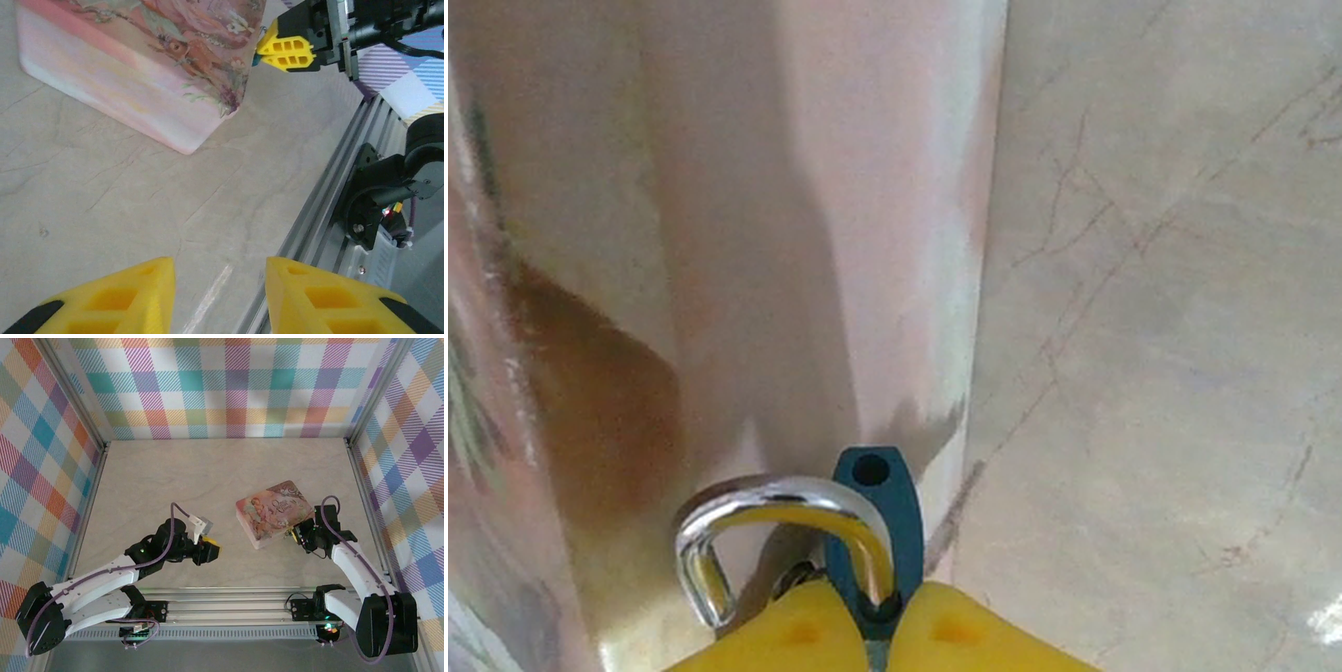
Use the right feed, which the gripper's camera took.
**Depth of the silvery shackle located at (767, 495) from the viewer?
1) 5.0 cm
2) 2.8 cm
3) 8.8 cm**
3)

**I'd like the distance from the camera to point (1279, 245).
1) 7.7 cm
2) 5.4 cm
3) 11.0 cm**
3)

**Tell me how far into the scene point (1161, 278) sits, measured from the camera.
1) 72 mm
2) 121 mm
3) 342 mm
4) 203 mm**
2)

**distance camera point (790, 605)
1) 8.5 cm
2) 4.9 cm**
1)

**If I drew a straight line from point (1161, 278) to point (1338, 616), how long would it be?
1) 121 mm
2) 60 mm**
2)

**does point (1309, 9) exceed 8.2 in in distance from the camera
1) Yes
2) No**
2)

